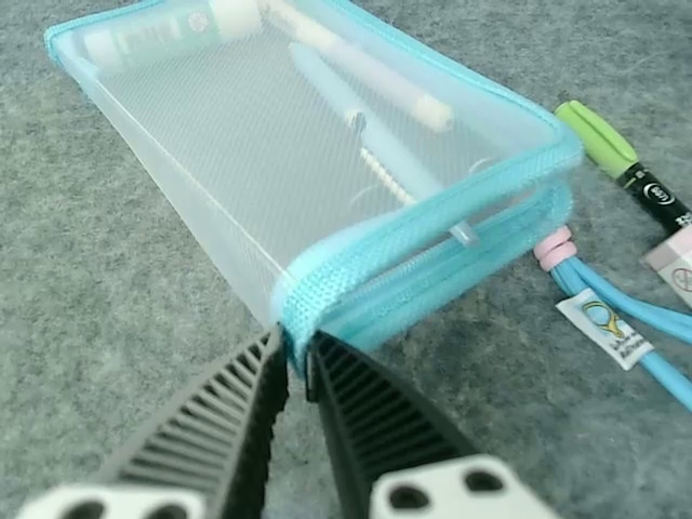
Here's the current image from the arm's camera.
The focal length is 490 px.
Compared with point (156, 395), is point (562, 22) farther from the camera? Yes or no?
Yes
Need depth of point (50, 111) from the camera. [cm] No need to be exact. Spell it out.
Twenty-one centimetres
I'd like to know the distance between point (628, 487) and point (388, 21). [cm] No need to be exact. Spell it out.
Twenty centimetres
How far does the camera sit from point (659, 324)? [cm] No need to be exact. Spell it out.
Sixteen centimetres
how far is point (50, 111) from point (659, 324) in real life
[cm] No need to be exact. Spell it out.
Twenty-five centimetres
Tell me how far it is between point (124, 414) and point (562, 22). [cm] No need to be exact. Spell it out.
Twenty-three centimetres
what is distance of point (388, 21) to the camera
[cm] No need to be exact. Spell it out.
Twenty-two centimetres
